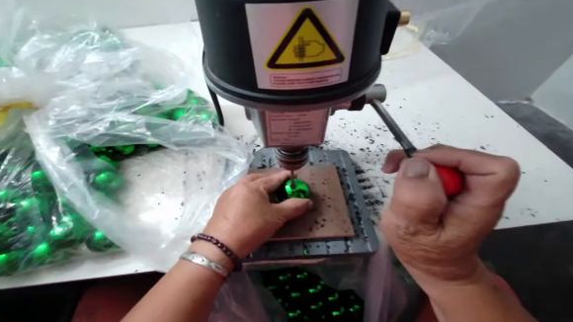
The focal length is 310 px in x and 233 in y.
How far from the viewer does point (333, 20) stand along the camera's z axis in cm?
10.1

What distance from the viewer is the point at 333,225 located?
351 mm

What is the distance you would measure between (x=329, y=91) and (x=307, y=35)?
0.122 ft

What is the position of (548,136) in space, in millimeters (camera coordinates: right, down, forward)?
(1101, -143, 1367)

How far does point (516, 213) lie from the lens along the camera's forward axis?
1.304 feet

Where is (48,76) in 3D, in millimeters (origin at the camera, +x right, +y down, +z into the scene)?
(-293, -136, 344)

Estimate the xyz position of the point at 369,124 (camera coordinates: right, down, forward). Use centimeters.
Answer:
(13.1, -7.7, 49.2)

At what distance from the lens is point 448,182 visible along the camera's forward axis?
0.181 metres

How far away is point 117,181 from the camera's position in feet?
1.355

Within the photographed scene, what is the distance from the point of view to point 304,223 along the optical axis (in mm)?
348

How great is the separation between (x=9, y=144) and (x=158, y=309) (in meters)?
0.305

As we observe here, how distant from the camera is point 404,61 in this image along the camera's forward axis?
1.986 feet

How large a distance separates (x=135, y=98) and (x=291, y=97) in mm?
271

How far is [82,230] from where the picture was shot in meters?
0.339

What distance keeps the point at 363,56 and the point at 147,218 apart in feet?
1.209

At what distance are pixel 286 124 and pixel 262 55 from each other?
0.277 ft

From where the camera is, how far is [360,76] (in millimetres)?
137
